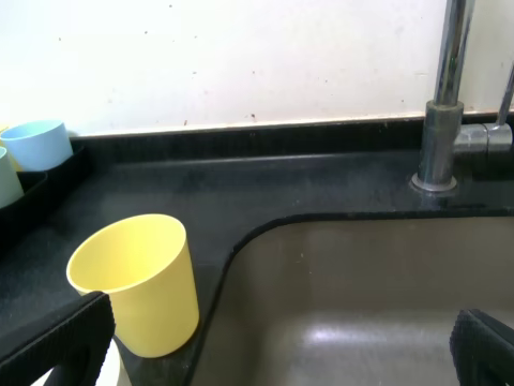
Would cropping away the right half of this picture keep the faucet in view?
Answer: No.
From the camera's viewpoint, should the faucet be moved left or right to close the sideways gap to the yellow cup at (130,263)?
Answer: Left.
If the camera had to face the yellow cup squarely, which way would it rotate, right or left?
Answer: Left.
